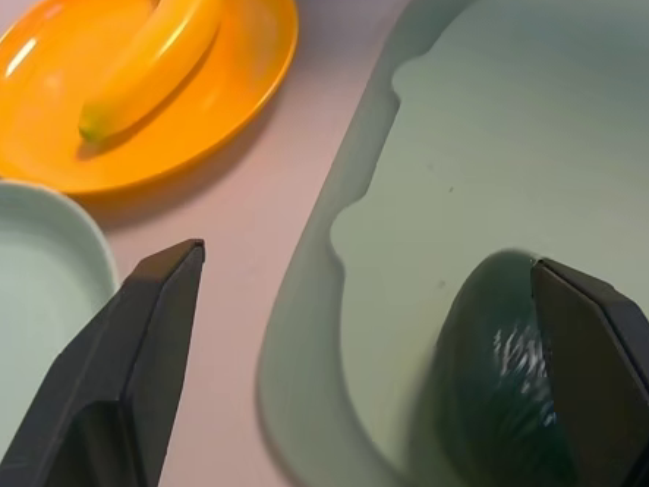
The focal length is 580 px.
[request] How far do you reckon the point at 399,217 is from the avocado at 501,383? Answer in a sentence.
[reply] The vector from the point at 399,217 to the avocado at 501,383 has a length of 11.3 centimeters.
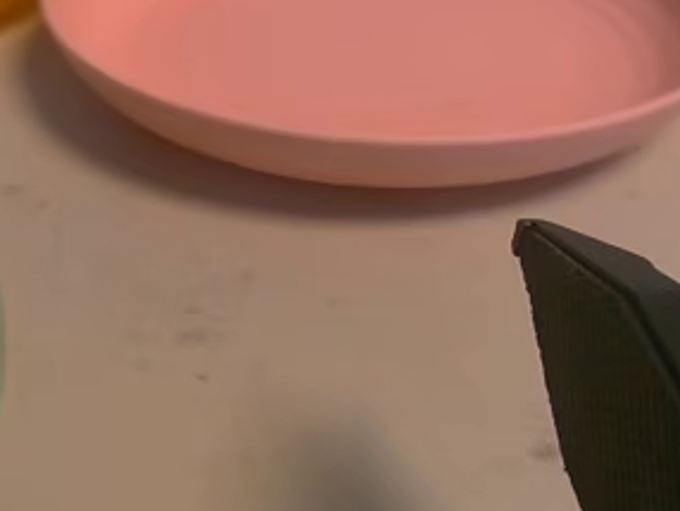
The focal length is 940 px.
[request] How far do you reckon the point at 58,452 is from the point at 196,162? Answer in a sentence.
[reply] The vector from the point at 58,452 to the point at 196,162 has a length of 9.3 centimeters.
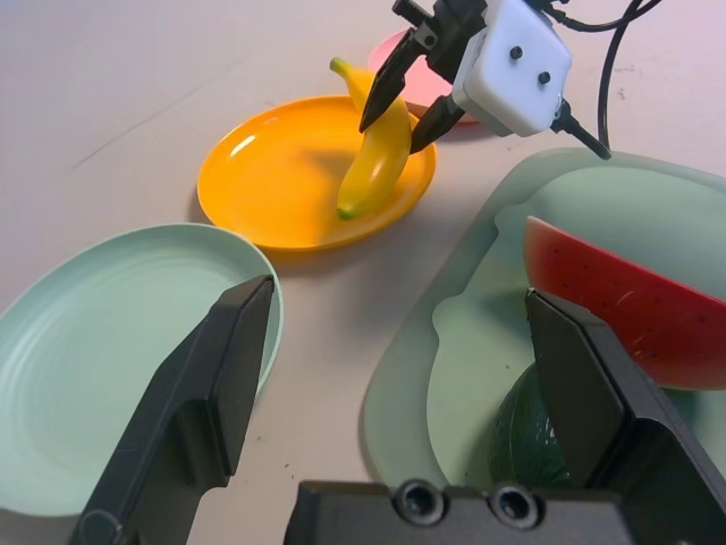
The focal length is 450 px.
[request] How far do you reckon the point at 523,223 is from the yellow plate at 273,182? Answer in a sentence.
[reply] The vector from the point at 523,223 to the yellow plate at 273,182 has a length of 20.1 centimeters.
